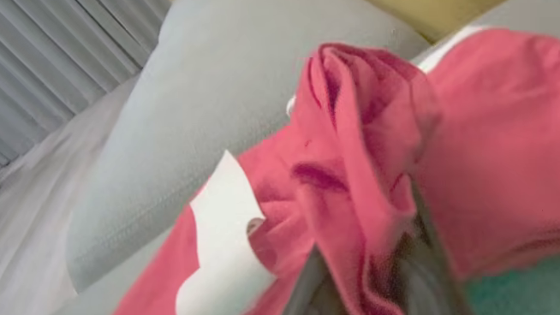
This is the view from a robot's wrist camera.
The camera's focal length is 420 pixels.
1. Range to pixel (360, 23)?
roughly 55.6 cm
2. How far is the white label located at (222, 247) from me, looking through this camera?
roughly 12.5 cm
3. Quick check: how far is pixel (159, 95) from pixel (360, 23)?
roughly 39.9 cm
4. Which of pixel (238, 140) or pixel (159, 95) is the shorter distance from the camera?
pixel (238, 140)
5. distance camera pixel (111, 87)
roughly 361.9 cm
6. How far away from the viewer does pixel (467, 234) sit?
roughly 14.3 cm
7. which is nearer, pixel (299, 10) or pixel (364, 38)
pixel (364, 38)
